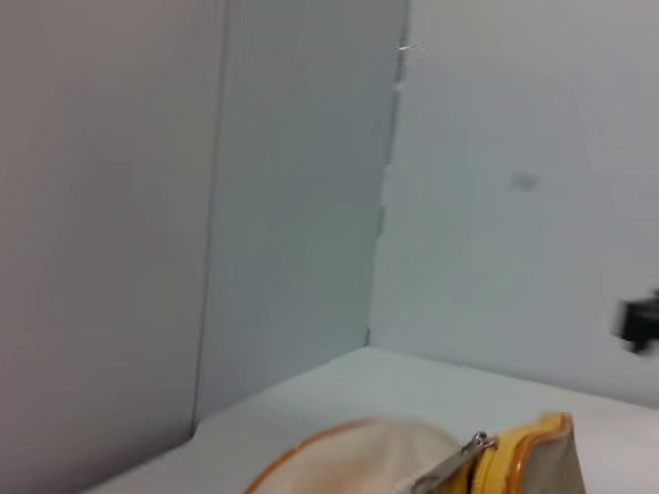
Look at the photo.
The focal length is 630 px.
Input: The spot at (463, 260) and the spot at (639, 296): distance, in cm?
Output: 22.6 cm
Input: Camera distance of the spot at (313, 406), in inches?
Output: 26.0 in
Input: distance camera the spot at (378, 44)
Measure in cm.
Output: 81.5 cm
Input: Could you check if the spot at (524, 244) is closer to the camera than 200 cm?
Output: yes
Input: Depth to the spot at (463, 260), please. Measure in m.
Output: 0.899 m
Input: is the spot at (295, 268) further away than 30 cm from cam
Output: yes
